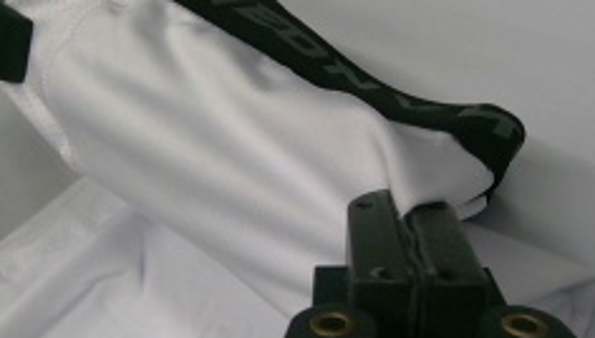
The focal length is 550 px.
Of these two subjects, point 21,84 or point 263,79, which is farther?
point 21,84

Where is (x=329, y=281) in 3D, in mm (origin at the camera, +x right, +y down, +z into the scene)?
(5, 18, 86)

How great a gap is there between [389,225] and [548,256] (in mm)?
91

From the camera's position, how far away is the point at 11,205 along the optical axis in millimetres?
297

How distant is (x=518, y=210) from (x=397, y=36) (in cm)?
10.5

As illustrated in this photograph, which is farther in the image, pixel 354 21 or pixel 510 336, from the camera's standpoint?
pixel 354 21

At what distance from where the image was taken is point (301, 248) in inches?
4.90

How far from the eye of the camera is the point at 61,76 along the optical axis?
0.563ft

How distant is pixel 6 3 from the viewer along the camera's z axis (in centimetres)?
18.0

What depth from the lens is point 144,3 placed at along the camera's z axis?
0.563 ft

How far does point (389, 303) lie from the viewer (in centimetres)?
7.4

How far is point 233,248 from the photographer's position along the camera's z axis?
0.143 m

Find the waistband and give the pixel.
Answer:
(349, 81)

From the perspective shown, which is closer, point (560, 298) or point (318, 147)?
point (318, 147)

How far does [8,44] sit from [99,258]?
9.6 cm

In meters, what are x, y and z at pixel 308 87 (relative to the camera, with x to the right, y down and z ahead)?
(0.003, -0.021, 0.143)

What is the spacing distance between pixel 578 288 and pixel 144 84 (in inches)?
5.26

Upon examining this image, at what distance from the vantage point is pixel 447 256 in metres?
0.079
